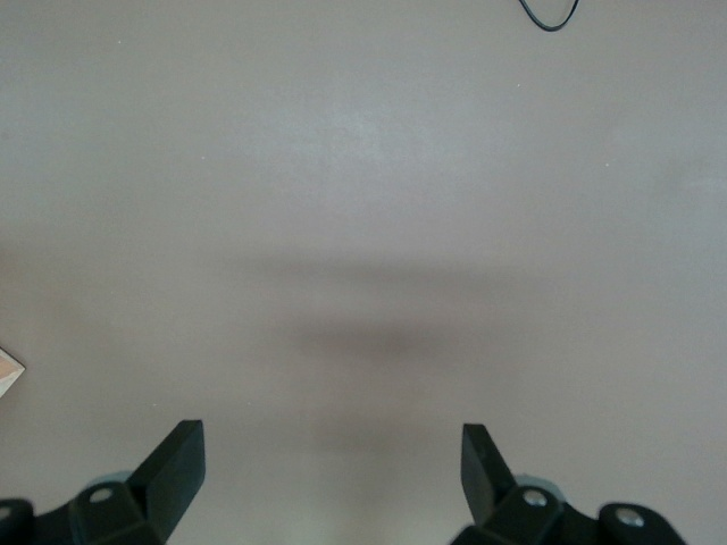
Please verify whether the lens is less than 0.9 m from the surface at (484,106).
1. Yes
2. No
1
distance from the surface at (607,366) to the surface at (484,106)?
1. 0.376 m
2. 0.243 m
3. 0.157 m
1
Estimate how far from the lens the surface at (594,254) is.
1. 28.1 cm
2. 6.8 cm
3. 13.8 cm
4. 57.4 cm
4
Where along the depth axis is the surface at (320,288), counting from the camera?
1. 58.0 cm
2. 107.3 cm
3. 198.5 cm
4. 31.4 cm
1
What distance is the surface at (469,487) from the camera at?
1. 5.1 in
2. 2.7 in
1
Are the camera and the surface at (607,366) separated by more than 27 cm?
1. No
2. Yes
2
